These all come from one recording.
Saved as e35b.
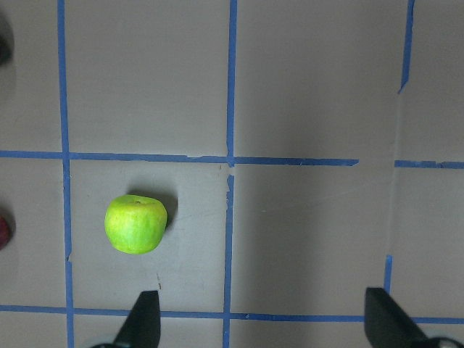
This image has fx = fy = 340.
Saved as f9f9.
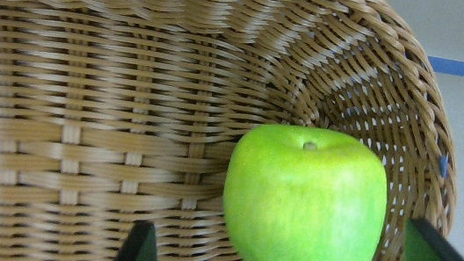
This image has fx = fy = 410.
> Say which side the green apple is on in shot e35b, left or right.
left
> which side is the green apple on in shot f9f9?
right
